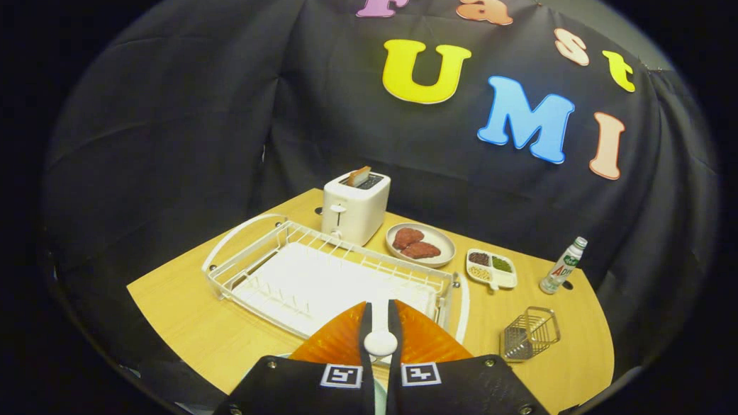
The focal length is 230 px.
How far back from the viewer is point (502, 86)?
24.98 inches

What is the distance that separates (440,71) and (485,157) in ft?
1.368

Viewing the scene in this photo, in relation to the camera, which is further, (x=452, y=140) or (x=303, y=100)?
(x=303, y=100)

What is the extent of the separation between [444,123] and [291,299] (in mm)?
793

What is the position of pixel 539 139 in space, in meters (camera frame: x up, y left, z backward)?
(0.296, -0.620, -0.648)

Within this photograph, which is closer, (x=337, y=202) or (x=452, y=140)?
(x=337, y=202)

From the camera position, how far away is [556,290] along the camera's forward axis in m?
0.464

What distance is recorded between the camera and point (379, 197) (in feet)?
2.066

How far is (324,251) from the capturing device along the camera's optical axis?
563mm

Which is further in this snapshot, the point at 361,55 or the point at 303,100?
the point at 303,100

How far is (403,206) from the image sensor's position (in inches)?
36.64

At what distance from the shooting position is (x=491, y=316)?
1.315ft

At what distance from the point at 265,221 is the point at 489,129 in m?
0.846

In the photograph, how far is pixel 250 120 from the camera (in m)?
0.829

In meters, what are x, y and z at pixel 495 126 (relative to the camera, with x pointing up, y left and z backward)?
(0.342, -0.450, -0.704)

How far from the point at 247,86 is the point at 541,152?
1.188 meters

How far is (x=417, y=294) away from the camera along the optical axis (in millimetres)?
445
